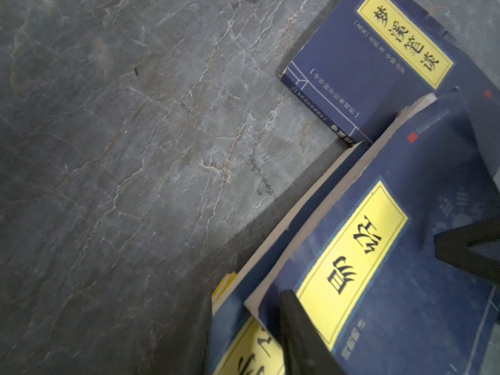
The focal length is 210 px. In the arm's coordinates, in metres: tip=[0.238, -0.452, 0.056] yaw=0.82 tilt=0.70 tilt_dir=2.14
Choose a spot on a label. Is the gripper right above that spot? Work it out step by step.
Label: at (331, 289)
Going straight down, the gripper lands at: (238, 301)
Error right in the picture ≈ 0.050 m
Error up in the picture ≈ 0.003 m
Picture right, in the arm's axes = (cos(yaw), sin(yaw)) = (cos(0.82), sin(0.82)) = (0.682, 0.731)
Picture up, in the arm's axes = (-sin(yaw), cos(yaw)) = (-0.731, 0.682)
Move = error right × picture right + error up × picture up = 0.050 × (0.682, 0.731) + 0.003 × (-0.731, 0.682) = (0.032, 0.039) m
New position = tip + move = (0.238, -0.452) + (0.032, 0.039) = (0.270, -0.413) m
Distance to move = √(0.032² + 0.039²) = 0.050 m
Lined up (within 0.02 m)? 0.050 ≥ 0.02, so no
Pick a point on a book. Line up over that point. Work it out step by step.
Book: at (402, 314)
Going straight down, the gripper lands at: (238, 301)
Error right in the picture ≈ 0.100 m
Error up in the picture ≈ -0.015 m
Picture right, in the arm's axes = (cos(yaw), sin(yaw)) = (cos(0.82), sin(0.82)) = (0.682, 0.731)
Picture up, in the arm's axes = (-sin(yaw), cos(yaw)) = (-0.731, 0.682)
Move = error right × picture right + error up × picture up = 0.100 × (0.682, 0.731) + (-0.015) × (-0.731, 0.682) = (0.079, 0.063) m
New position = tip + move = (0.238, -0.452) + (0.079, 0.063) = (0.317, -0.389) m
Distance to move = √(0.079² + 0.063²) = 0.101 m
Lined up already (within 0.02 m)? 0.101 ≥ 0.02, so no
